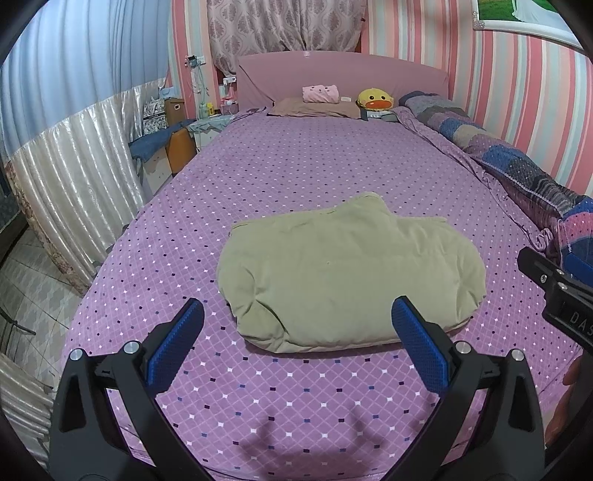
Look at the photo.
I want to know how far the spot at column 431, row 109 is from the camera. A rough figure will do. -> 1.30 meters
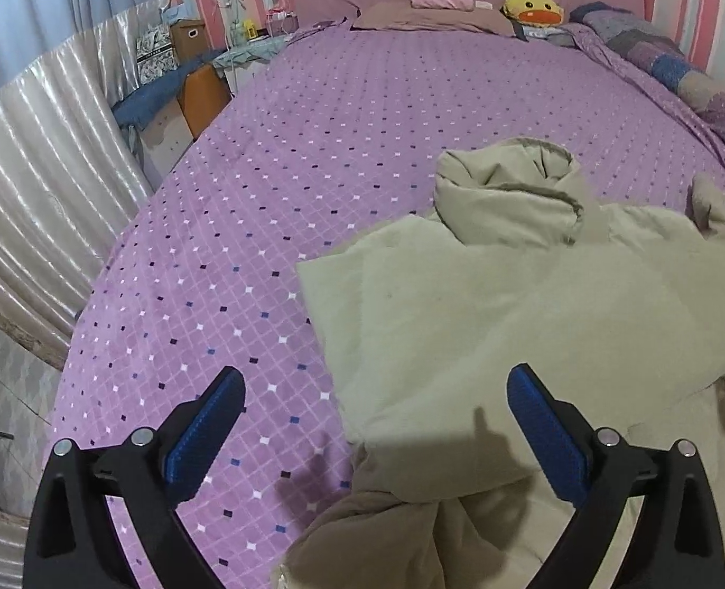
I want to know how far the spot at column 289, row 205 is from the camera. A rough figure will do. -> 0.42 meters
